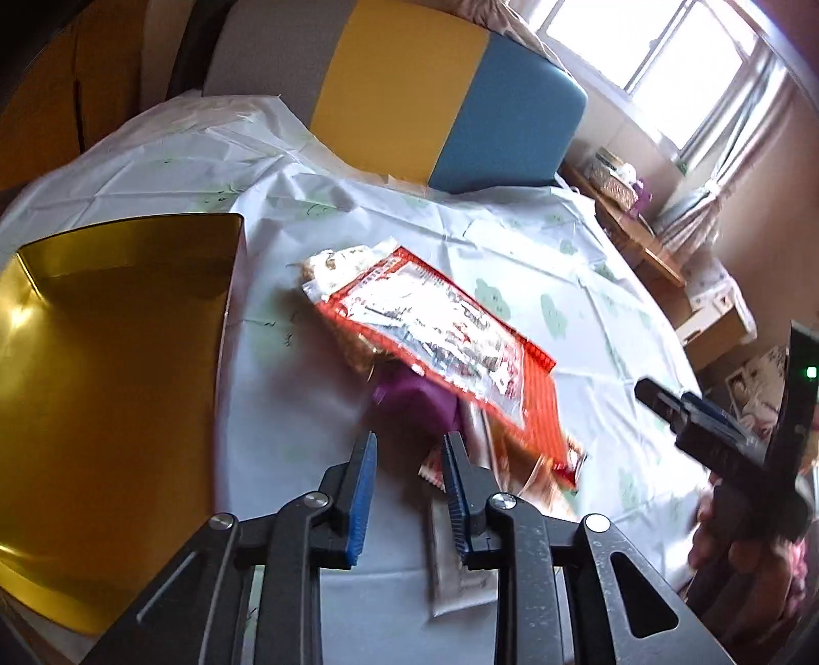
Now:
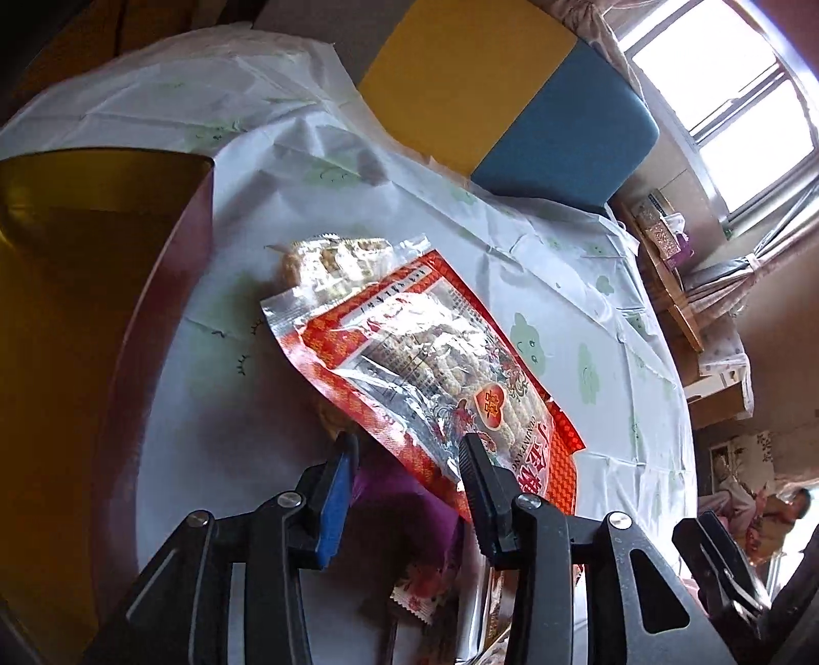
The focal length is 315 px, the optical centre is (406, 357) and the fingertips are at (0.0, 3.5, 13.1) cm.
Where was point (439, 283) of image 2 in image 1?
[408, 265]
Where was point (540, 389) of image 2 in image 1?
[506, 327]
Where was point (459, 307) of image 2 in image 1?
[424, 277]
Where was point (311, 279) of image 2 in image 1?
[323, 277]
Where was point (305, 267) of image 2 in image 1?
[317, 272]
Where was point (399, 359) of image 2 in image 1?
[388, 310]
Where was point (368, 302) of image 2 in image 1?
[363, 281]
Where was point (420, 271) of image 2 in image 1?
[393, 260]
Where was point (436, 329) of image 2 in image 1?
[409, 292]
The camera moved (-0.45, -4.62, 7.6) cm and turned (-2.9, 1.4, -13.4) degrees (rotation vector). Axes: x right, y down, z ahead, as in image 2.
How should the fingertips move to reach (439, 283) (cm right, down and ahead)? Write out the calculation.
Match in image 1: (408, 265)
Lens distortion: too large to triangulate
Estimated depth ≈ 18.7 cm
Right of the camera = (x − centre x) × depth / focal length = (439 − 406) × 18.7 / 315 = 2.0 cm
Down from the camera = (y − centre y) × depth / focal length = (283 − 357) × 18.7 / 315 = -4.4 cm
From the fingertips = (right, down, depth) − fingertips = (2.0, -4.4, 18.7) − (0.0, 3.5, 13.1) = (2.0, -7.9, 5.6) cm
Between the fingers? no
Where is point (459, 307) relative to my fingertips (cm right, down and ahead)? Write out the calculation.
Match in image 1: (424, 277)
Lens distortion: small
Without the rotation = (424, 277) rotated by (2.9, -1.4, 13.4) degrees = (437, 266)
Parallax in y = 266 − 307 = -41 px
Pixels from centre = 266 − 357 = -91 px
Depth = (focal length × move down − pixels from centre × move ahead) / parallax = (315 × (-4.62) − (-91) × 7.6) / (-41) = (-1455.3 − (-691.6)) / (-41) = -763.7 / (-41) = 18.6 cm
Right of the camera = (x − centre x) × depth / focal length = (459 − 406) × 18.6 / 315 = 3.1 cm
Down from the camera = (y − centre y) × depth / focal length = (307 − 357) × 18.6 / 315 = -3.0 cm
From the fingertips = (right, down, depth) − fingertips = (3.1, -3.0, 18.6) − (0.0, 3.5, 13.1) = (3.1, -6.5, 5.5) cm
Between the fingers? no
